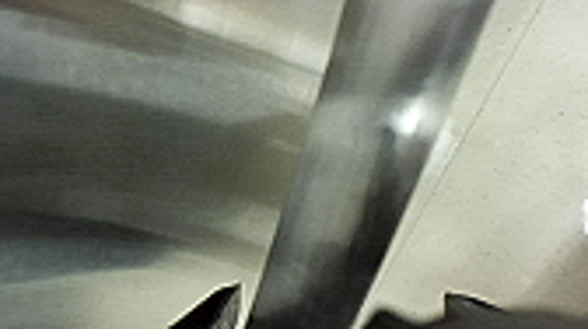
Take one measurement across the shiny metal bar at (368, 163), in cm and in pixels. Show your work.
True size ≈ 3.4 cm
Edges: (309, 139), (416, 183)
Size in pixels = √((416 - 309)² + (183 - 139)²) = 116 px
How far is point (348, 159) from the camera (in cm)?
9.0
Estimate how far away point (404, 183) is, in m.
0.09
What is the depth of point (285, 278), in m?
0.10
